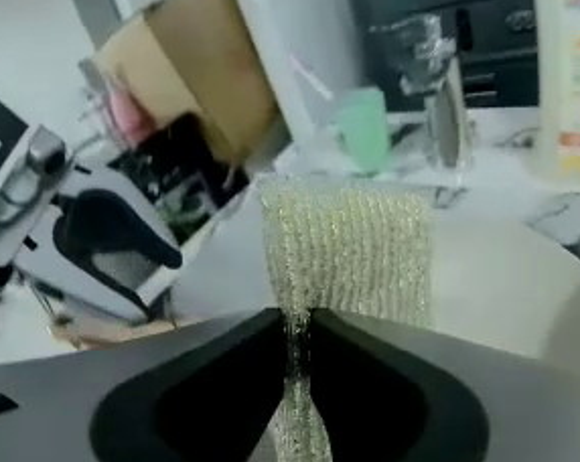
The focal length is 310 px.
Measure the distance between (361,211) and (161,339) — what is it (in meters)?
0.083

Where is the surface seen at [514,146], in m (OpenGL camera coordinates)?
(0.270, 0.090, -0.306)

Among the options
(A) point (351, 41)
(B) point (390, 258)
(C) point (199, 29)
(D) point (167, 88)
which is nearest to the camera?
(B) point (390, 258)

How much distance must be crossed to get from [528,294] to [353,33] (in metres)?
0.921

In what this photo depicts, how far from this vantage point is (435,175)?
0.336 m

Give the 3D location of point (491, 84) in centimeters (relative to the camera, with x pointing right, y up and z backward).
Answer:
(43.7, 29.7, -52.7)

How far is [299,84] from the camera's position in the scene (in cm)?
75.0

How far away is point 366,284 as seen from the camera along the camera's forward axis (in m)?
0.122

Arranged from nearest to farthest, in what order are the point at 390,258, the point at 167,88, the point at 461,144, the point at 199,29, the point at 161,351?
the point at 161,351
the point at 390,258
the point at 461,144
the point at 199,29
the point at 167,88

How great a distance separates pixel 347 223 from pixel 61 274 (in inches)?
7.05

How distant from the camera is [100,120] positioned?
108.1 cm

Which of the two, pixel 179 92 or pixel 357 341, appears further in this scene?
pixel 179 92

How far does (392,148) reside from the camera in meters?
0.409

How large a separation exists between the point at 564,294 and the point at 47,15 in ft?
9.430

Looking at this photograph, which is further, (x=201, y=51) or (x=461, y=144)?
(x=201, y=51)

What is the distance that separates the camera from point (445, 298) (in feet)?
1.116

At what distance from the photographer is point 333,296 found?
121 mm

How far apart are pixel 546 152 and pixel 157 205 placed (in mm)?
780

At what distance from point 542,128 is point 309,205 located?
285 millimetres

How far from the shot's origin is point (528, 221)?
0.281 m

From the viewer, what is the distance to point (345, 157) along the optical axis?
17.25 inches

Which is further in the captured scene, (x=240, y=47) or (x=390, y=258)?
(x=240, y=47)

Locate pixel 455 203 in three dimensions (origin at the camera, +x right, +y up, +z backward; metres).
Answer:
(0.188, 0.025, -0.323)
